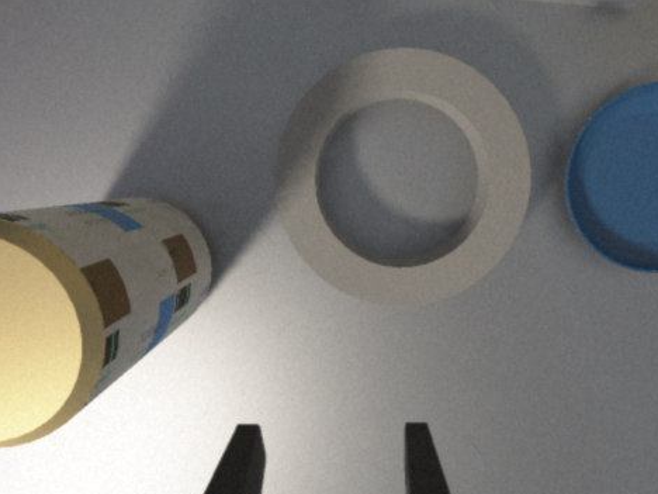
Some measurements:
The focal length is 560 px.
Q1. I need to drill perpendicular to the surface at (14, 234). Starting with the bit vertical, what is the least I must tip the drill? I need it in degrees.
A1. 45

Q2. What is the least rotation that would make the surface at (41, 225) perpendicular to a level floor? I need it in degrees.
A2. 0

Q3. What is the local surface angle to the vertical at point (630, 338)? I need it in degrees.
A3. 90

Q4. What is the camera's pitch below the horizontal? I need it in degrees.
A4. 82

